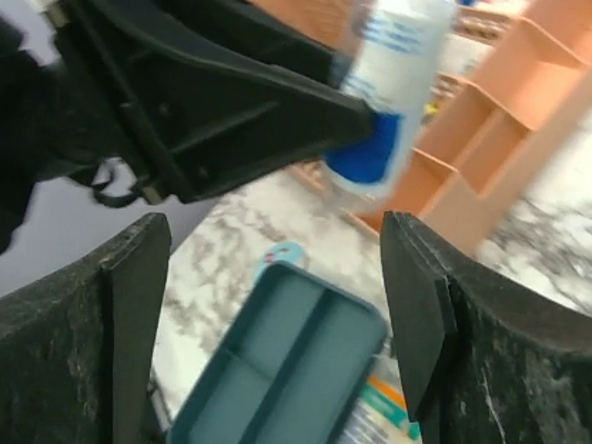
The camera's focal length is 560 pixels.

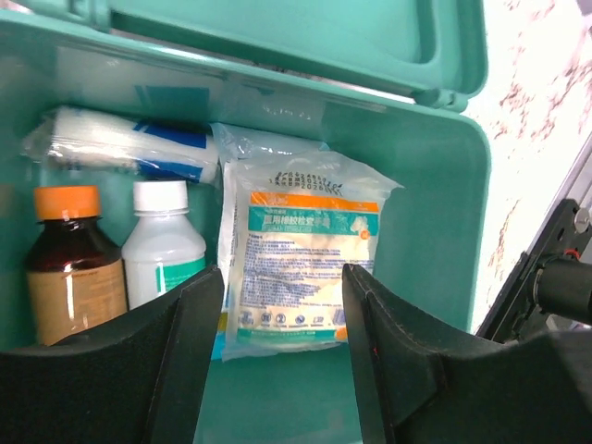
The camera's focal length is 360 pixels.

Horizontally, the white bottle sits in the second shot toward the left.
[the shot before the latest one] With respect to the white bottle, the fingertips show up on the left side of the frame.
